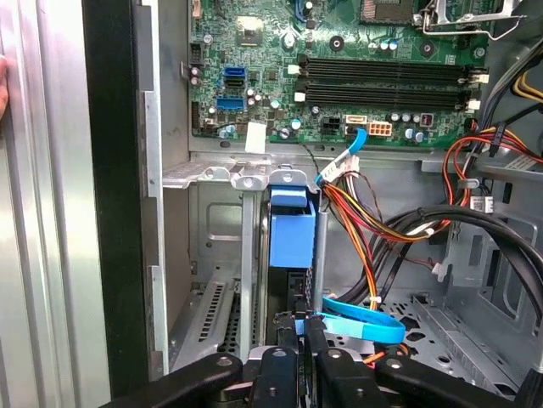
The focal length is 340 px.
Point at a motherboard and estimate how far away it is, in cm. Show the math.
Pixel: (316, 71)
Opposite edges: (190, 73), (487, 73)
Apparent span = 487 - 190 = 297 px
Real span ≈ 24.2 cm
Distance = focal length · real span / apparent span = 340 · 24.2 / 297 = 27.7 cm
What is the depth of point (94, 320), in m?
0.348
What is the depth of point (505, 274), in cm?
31.1
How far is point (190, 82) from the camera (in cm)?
28.2
